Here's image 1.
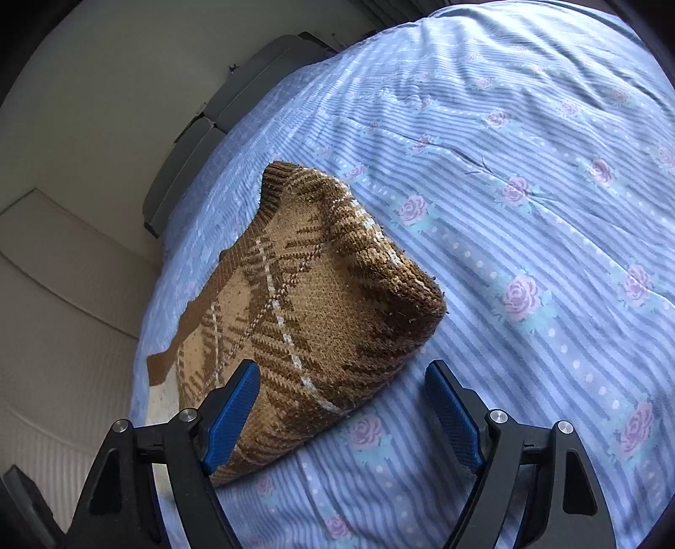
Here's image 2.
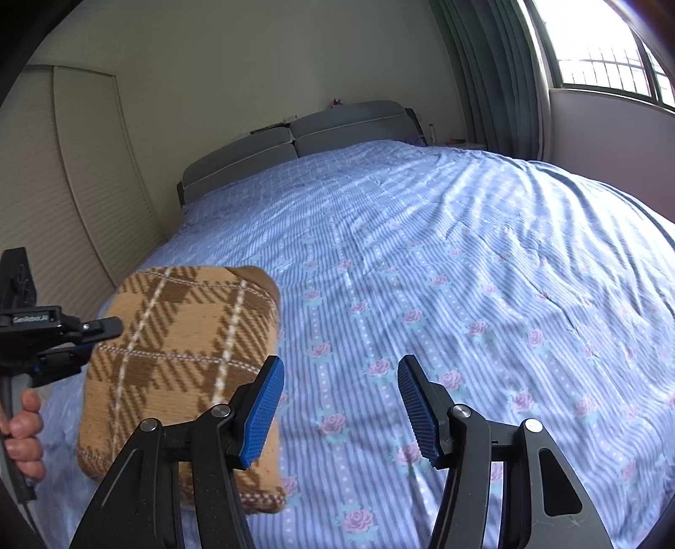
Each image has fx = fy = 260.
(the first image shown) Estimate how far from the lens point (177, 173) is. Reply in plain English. About 56.5 inches.
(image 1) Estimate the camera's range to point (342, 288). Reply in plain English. I'd say 4.7 inches.
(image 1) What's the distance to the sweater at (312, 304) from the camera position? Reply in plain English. It's roughly 5.1 inches from the lens.
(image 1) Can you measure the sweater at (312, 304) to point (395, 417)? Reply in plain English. It's about 2.8 inches.
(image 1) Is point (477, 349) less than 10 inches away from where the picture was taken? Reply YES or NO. YES
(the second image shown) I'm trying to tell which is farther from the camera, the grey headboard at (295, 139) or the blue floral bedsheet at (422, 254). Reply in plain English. It's the grey headboard.
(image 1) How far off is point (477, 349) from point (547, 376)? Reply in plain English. Looks like 1.4 inches.
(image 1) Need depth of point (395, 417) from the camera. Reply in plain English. I'd say 4.6 inches.
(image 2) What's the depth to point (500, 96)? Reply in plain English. Around 49.0 inches.
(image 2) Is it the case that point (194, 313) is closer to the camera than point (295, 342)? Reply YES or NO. YES
